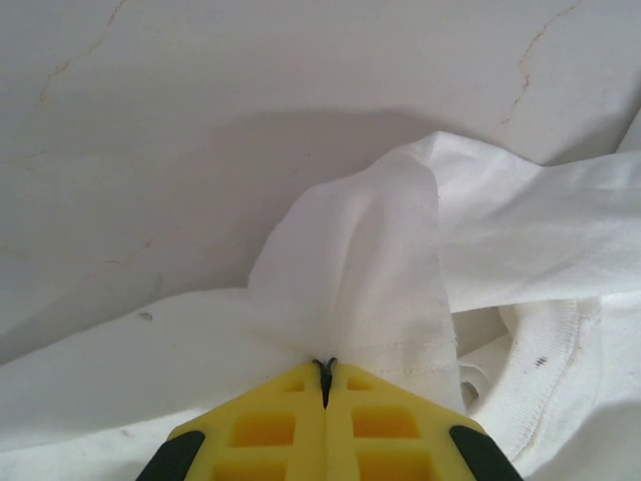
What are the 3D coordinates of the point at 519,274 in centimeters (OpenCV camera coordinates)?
(7.0, 1.2, 13.9)

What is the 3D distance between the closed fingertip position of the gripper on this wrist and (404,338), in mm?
24

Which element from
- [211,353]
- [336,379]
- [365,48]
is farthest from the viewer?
[365,48]

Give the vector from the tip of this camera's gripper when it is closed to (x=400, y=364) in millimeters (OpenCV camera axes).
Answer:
(19, -3, 8)

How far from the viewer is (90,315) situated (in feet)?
0.475

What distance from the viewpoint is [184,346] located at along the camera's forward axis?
132mm

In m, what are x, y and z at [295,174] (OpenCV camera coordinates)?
(-0.010, -0.025, 0.153)

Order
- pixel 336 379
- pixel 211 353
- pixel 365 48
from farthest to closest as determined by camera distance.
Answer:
pixel 365 48, pixel 211 353, pixel 336 379

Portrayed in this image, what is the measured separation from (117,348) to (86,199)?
0.055 metres

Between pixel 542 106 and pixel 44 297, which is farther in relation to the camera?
pixel 542 106

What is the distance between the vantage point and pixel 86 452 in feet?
0.441

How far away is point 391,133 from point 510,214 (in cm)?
5.6

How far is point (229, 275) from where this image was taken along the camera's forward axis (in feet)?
0.493

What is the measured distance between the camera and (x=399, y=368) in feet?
0.332

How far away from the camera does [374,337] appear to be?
0.338 ft

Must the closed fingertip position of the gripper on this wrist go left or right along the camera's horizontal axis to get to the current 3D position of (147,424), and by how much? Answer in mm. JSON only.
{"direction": "left", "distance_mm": 59}

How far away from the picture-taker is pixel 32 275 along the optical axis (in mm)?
142

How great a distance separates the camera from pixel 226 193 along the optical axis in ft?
0.492

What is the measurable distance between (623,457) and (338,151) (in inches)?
6.48

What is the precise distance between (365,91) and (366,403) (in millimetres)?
122

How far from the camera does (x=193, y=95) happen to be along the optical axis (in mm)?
148

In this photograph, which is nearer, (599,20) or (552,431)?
(552,431)

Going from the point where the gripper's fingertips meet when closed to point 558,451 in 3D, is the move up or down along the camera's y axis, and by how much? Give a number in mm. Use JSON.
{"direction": "down", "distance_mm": 44}

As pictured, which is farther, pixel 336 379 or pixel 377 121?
pixel 377 121

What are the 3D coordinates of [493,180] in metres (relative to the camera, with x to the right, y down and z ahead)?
(0.068, -0.023, 0.154)

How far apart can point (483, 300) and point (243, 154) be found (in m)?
0.103

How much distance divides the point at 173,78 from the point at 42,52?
4.7 centimetres
